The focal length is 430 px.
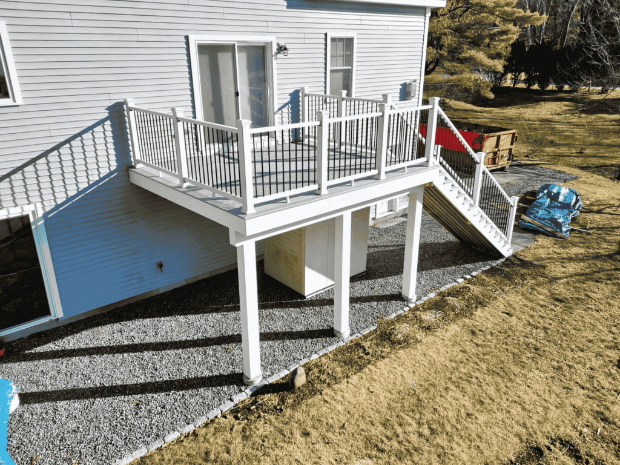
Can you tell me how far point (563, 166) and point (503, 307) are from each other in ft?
45.9

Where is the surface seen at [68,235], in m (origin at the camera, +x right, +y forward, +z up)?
(-4.03, 7.16, -0.06)

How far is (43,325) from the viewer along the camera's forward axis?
24.2 ft

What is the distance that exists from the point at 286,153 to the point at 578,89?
36905 mm

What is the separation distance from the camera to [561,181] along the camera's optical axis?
1662 centimetres

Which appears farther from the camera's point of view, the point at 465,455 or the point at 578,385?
the point at 578,385

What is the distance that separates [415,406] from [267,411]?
6.68 feet

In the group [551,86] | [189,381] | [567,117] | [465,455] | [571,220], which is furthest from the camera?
[551,86]

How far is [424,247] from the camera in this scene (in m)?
11.0

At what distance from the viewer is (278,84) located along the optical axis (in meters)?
8.93

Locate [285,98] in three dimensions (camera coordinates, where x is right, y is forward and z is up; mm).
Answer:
(-525, 9172, 2857)

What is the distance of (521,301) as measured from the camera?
8.65 meters

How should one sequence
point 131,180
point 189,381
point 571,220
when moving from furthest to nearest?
1. point 571,220
2. point 131,180
3. point 189,381

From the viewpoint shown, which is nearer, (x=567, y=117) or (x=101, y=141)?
(x=101, y=141)

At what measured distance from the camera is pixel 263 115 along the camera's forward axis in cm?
901

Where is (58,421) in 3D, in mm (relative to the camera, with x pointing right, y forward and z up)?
(-3286, 5598, -2463)

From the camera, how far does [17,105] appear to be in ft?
20.4

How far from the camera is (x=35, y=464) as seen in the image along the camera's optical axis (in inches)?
197

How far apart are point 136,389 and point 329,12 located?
8.25m

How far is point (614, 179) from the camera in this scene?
17391 millimetres

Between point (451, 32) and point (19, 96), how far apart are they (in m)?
26.0

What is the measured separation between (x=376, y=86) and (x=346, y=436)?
8534 mm

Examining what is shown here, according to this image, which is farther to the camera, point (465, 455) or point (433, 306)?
point (433, 306)
